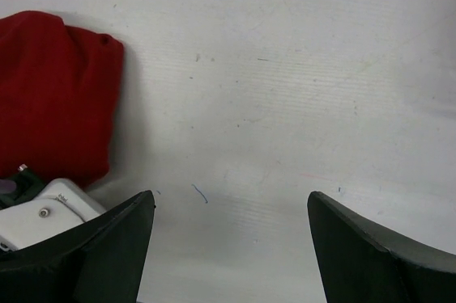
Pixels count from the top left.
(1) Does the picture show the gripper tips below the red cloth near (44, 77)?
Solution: yes
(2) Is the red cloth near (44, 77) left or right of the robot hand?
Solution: left
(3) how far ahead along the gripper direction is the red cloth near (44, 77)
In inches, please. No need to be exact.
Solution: 7
